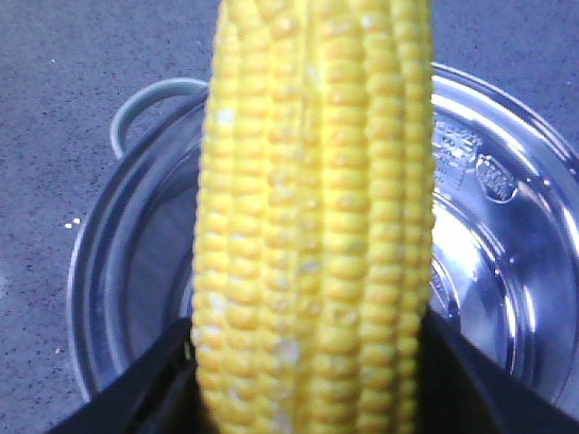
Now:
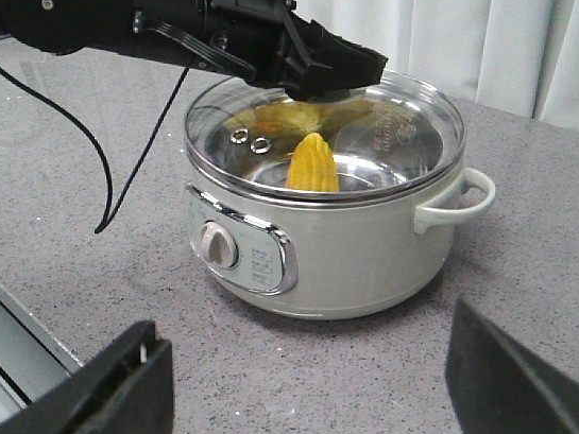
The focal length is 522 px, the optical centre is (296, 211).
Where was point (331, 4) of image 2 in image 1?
out of view
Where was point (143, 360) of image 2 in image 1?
on the gripper
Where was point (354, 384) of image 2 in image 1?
out of view
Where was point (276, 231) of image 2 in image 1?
out of view
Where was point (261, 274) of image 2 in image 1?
out of view
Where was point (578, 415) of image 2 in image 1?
on the gripper
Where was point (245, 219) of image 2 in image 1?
out of view
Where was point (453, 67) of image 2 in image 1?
out of view
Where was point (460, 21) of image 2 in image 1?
out of view
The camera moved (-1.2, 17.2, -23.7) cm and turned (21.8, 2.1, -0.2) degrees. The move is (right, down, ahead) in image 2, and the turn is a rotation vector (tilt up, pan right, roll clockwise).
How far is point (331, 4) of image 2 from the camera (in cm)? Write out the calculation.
In image 1: out of view, so can't triangulate
Depth ~ 86.7 cm
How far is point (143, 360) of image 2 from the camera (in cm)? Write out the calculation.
In image 1: it moves with the camera, so can't triangulate
Depth ~ 9.9 cm
